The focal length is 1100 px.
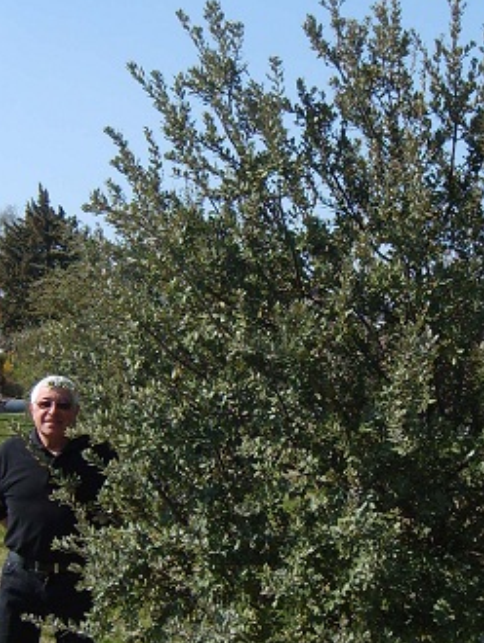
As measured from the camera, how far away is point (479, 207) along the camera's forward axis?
4.83 metres

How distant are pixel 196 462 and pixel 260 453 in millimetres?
322

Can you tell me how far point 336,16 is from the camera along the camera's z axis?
17.5 ft

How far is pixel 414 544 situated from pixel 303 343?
98 centimetres

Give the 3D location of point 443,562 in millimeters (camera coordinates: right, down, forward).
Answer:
(842, 1006, 4526)

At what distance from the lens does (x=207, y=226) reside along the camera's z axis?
4979mm

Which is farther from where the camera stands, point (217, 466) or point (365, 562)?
point (217, 466)

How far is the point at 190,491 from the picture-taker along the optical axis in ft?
15.2

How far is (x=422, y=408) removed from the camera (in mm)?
4189

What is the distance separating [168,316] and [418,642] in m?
1.74

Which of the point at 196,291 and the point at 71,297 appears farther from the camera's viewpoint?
the point at 71,297

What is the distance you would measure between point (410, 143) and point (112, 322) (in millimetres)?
1753

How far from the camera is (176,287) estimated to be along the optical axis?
494 cm

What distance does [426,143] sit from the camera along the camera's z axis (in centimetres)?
511

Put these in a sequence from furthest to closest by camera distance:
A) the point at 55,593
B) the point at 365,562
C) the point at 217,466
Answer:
the point at 55,593 → the point at 217,466 → the point at 365,562

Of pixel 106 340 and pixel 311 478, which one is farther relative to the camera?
pixel 106 340

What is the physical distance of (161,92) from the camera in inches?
212

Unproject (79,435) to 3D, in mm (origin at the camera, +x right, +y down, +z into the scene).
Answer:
(-833, 587, 5713)

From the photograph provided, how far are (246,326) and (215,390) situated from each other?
0.31 m

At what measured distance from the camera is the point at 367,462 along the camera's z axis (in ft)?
14.1

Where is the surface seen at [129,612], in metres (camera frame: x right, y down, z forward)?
(-0.49, 1.27, 4.81)

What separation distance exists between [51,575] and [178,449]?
5.03 ft

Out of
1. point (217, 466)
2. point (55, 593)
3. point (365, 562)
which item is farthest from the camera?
point (55, 593)
